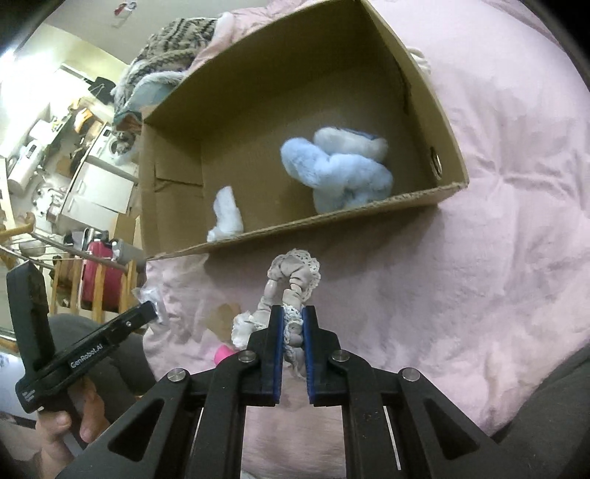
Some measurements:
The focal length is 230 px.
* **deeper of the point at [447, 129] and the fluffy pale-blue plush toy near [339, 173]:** The fluffy pale-blue plush toy near [339, 173]
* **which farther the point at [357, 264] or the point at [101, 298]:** The point at [101, 298]
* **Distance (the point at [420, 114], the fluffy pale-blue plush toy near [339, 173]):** 8 cm
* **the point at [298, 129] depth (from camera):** 22 cm
